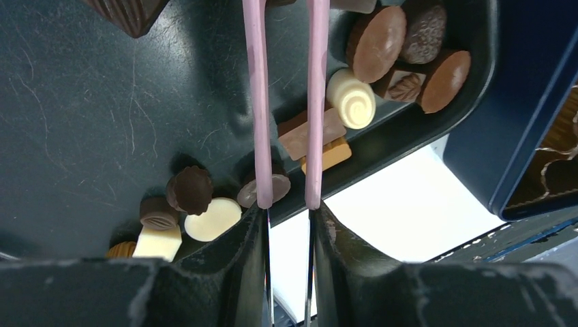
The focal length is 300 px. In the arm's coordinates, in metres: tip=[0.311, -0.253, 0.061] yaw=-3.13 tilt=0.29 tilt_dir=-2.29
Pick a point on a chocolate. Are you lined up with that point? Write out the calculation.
Chocolate: at (378, 33)
Spot straight below the gripper: (274, 145)
Error right in the image: about 0.050 m
Error up in the image: about 0.069 m
Image right, in the arm's axes = (cos(yaw), sin(yaw)) = (cos(-3.13), sin(-3.13)) = (-1.000, -0.012)
Image up, in the arm's axes = (-sin(yaw), cos(yaw)) = (0.012, -1.000)
Move = error right * image right + error up * image up = 0.050 * (-1.000, -0.012) + 0.069 * (0.012, -1.000) = (-0.049, -0.070) m
Goal = tip + move = (0.311, -0.253) + (-0.049, -0.070) = (0.262, -0.323) m
Distance to move = sqrt((-0.049)^2 + (-0.070)^2) = 0.085 m
Lined up (within 0.02 m)? 0.085 >= 0.02, so no
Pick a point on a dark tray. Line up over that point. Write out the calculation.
Dark tray: at (123, 105)
Spot straight below the gripper: (274, 145)
Error right in the image: about -0.078 m
Error up in the image: about 0.037 m
Image right, in the arm's axes = (cos(yaw), sin(yaw)) = (cos(-3.13), sin(-3.13)) = (-1.000, -0.012)
Image up, in the arm's axes = (-sin(yaw), cos(yaw)) = (0.012, -1.000)
Move = error right * image right + error up * image up = -0.078 * (-1.000, -0.012) + 0.037 * (0.012, -1.000) = (0.078, -0.036) m
Goal = tip + move = (0.311, -0.253) + (0.078, -0.036) = (0.389, -0.289) m
Distance to move = sqrt(0.078^2 + (-0.036)^2) = 0.086 m
Lined up to begin with (within 0.02 m)? 0.086 >= 0.02, so no
